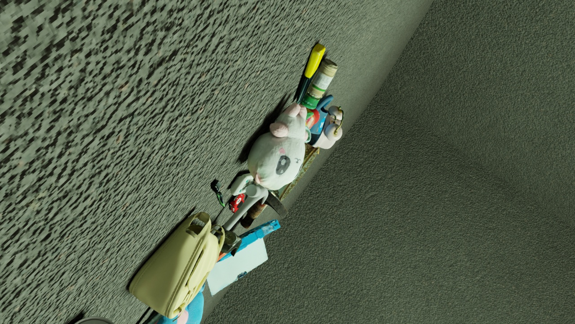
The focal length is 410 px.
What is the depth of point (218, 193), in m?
0.805
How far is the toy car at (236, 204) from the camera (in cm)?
99.8
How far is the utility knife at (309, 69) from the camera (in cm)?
81.9
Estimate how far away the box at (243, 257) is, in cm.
115.8
